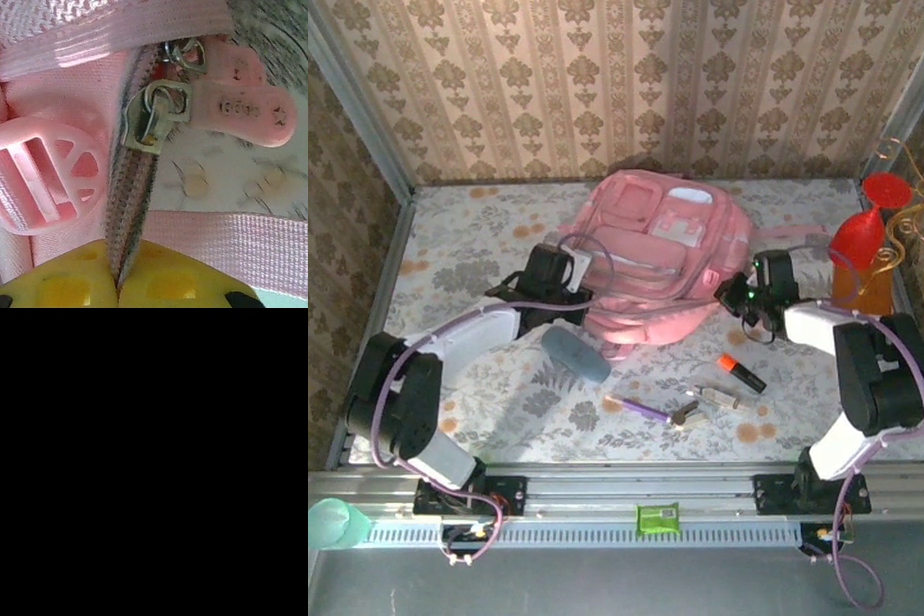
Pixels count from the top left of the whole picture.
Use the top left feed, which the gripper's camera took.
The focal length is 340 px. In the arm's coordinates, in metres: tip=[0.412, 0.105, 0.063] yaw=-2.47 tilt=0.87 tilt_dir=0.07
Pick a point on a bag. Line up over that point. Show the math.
Bag: pixel (128, 205)
Spot straight below the gripper: (201, 222)
Offset right in the picture: about 0.014 m (measured parallel to the ground, though from here the point appears left of the landing spot)
Offset up in the picture: about 0.017 m
Picture right, in the arm's axes = (cos(yaw), sin(yaw)) = (cos(-2.47), sin(-2.47)) = (-0.783, -0.622)
Picture up, in the arm's axes = (-sin(yaw), cos(yaw)) = (0.622, -0.783)
Move = offset right * picture right + offset up * picture up = 0.014 * (-0.783, -0.622) + 0.017 * (0.622, -0.783) = (0.000, -0.022) m
New position = tip + move = (0.412, 0.105) + (0.000, -0.022) = (0.412, 0.083) m
Distance to move = sqrt(0.000^2 + (-0.022)^2) = 0.022 m
Lined up to begin with (within 0.02 m)? 0.022 >= 0.02, so no
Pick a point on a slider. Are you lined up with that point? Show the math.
Slider: pixel (156, 116)
Spot straight below the gripper: (201, 222)
Offset right in the picture: about 0.019 m (measured parallel to the ground, though from here the point appears left of the landing spot)
Offset up in the picture: about 0.037 m
Picture right, in the arm's axes = (cos(yaw), sin(yaw)) = (cos(-2.47), sin(-2.47)) = (-0.783, -0.622)
Picture up, in the arm's axes = (-sin(yaw), cos(yaw)) = (0.622, -0.783)
Move = offset right * picture right + offset up * picture up = 0.019 * (-0.783, -0.622) + 0.037 * (0.622, -0.783) = (0.008, -0.041) m
New position = tip + move = (0.412, 0.105) + (0.008, -0.041) = (0.420, 0.064) m
Distance to move = sqrt(0.008^2 + (-0.041)^2) = 0.042 m
Lined up (within 0.02 m)? 0.042 >= 0.02, so no
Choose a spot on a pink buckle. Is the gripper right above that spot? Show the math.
Pink buckle: pixel (37, 170)
Spot straight below the gripper: (201, 222)
Offset right in the picture: about -0.015 m
Offset up in the picture: about 0.023 m
Picture right, in the arm's axes = (cos(yaw), sin(yaw)) = (cos(-2.47), sin(-2.47)) = (-0.783, -0.622)
Picture up, in the arm's axes = (-sin(yaw), cos(yaw)) = (0.622, -0.783)
Move = offset right * picture right + offset up * picture up = -0.015 * (-0.783, -0.622) + 0.023 * (0.622, -0.783) = (0.026, -0.009) m
New position = tip + move = (0.412, 0.105) + (0.026, -0.009) = (0.438, 0.096) m
Distance to move = sqrt(0.026^2 + (-0.009)^2) = 0.028 m
Lined up (within 0.02 m)? 0.028 >= 0.02, so no
